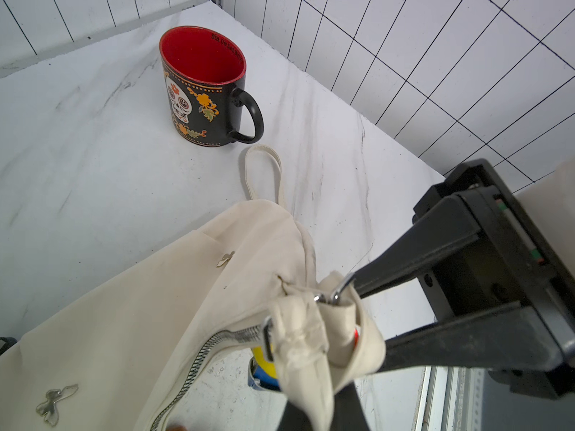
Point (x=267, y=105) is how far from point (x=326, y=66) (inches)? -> approx 8 in
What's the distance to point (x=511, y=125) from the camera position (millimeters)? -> Depth: 434 mm.
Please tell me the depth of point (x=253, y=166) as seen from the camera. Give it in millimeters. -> 399 mm from the camera.
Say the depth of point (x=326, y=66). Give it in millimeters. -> That's 554 mm.
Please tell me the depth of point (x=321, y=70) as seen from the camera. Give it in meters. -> 0.57 m, roughly.
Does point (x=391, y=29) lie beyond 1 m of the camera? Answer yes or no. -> No
